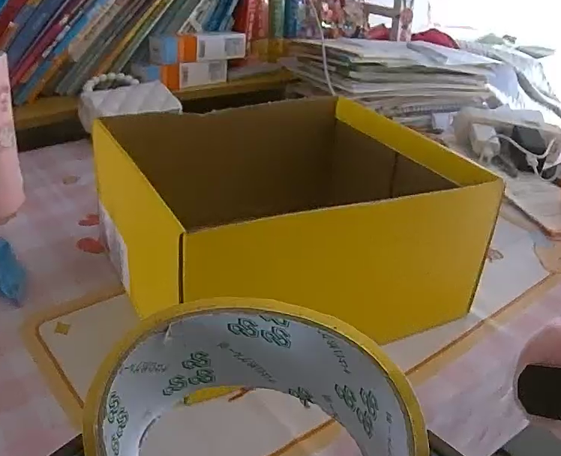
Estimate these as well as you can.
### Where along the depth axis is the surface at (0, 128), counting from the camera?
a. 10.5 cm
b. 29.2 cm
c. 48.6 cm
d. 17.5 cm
c.

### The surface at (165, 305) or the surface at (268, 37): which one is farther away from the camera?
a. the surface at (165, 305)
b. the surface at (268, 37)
b.

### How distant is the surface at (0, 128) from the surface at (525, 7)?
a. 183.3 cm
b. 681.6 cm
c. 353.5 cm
a.

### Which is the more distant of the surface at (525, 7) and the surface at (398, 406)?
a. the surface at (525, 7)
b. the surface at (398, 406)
a.

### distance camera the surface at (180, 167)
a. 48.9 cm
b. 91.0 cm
a.

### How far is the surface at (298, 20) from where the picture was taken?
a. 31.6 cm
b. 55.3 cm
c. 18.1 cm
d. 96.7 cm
d.

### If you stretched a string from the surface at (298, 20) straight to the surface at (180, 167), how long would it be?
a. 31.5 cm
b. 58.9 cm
b.

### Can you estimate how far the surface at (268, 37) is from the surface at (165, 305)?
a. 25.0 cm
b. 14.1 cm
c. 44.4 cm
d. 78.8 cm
d.

